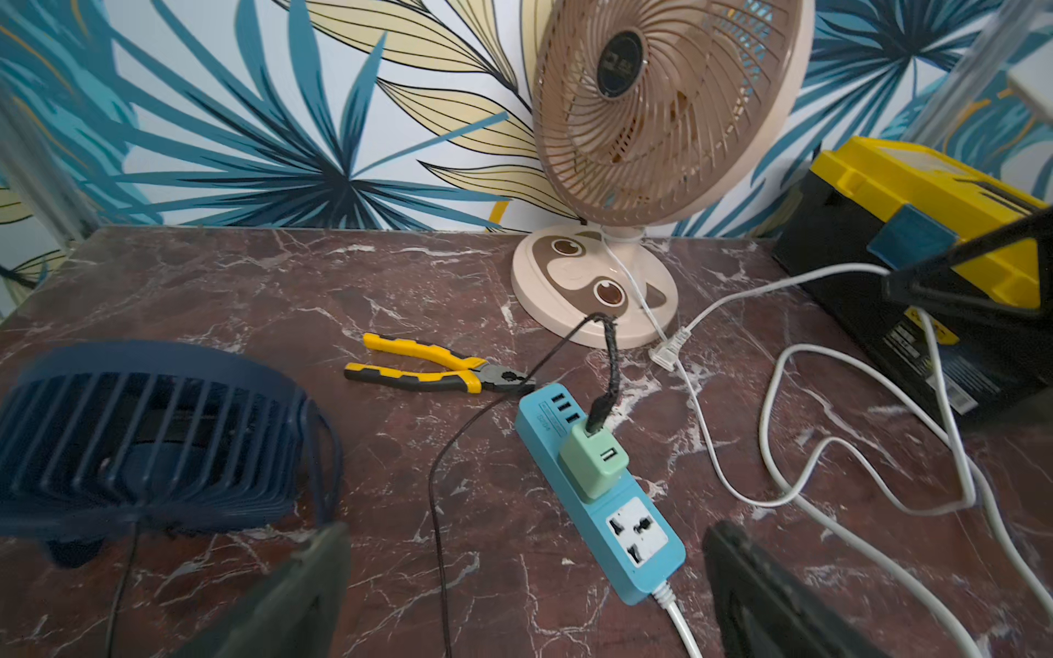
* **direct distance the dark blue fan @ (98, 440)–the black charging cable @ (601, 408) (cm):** 24
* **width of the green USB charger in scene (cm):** 4
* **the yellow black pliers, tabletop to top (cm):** 2
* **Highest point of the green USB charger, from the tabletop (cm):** 8
